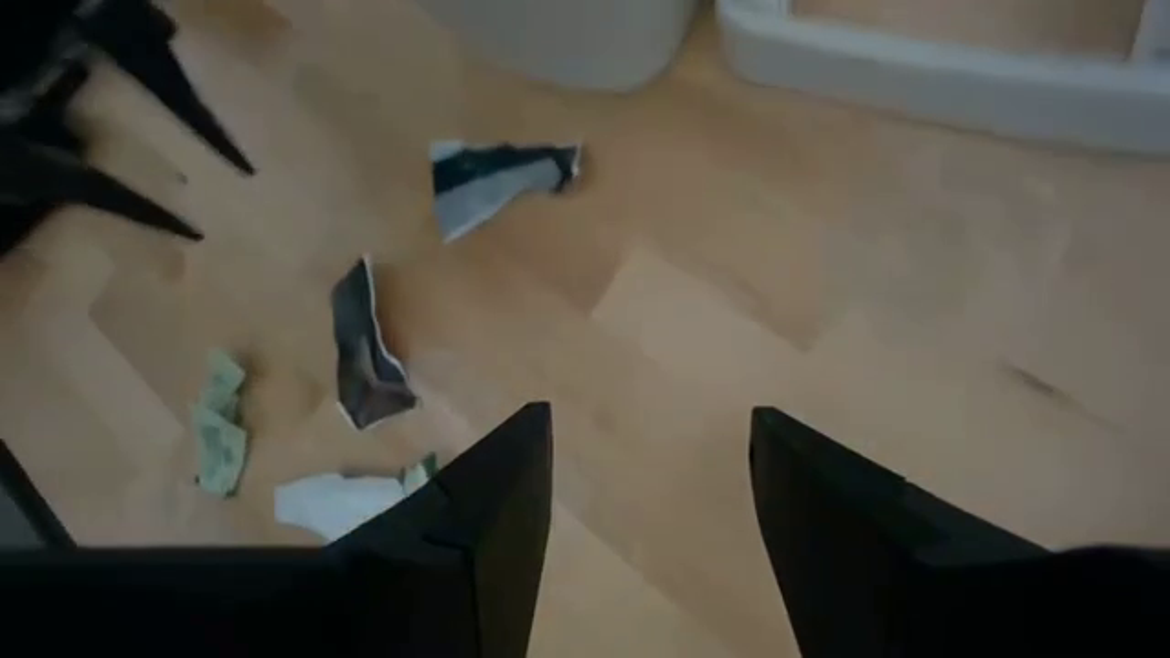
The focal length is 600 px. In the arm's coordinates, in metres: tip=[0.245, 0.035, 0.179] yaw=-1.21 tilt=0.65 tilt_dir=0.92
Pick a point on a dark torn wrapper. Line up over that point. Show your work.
Dark torn wrapper: pixel (375, 395)
Going straight down, the gripper lands at: (761, 436)
Offset right in the picture ≈ -0.216 m
Offset up in the picture ≈ 0.023 m
Picture right, in the arm's axes = (cos(yaw), sin(yaw)) = (cos(-1.21), sin(-1.21)) = (0.353, -0.936)
Picture up, in the arm's axes = (-sin(yaw), cos(yaw)) = (0.936, 0.353)
Move = offset right × picture right + offset up × picture up = -0.216 × (0.353, -0.936) + 0.023 × (0.936, 0.353) = (-0.055, 0.210) m
New position = tip + move = (0.245, 0.035) + (-0.055, 0.210) = (0.190, 0.245) m
Distance to move = √((-0.055)² + 0.210²) = 0.217 m
Lined up already (within 0.02 m)? 0.217 ≥ 0.02, so no
